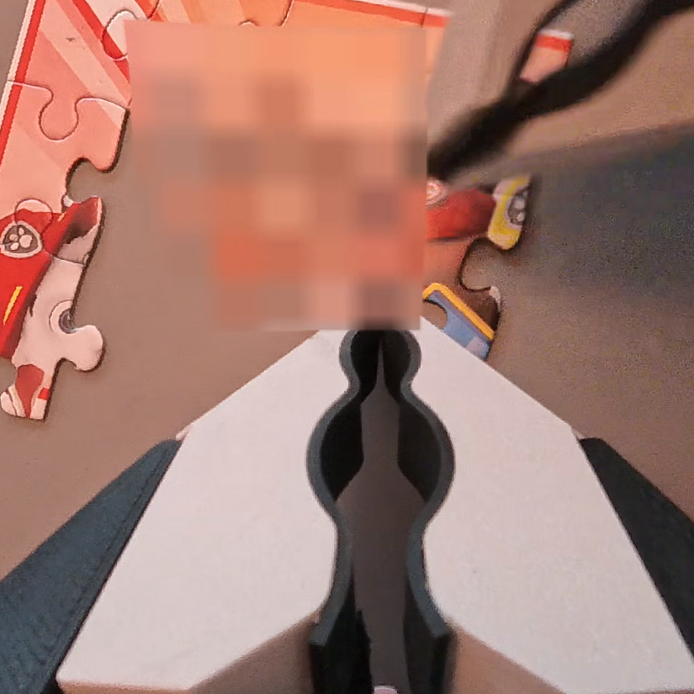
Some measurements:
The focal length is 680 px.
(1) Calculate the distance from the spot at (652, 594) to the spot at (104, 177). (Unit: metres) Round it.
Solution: 0.15 metres
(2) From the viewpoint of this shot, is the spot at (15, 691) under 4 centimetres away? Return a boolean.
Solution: false
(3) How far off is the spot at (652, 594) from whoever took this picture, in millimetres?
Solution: 70 millimetres
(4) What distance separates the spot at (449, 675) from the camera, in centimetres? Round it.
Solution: 7 centimetres
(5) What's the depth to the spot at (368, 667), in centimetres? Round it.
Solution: 15 centimetres
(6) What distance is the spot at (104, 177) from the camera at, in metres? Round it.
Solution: 0.17 metres
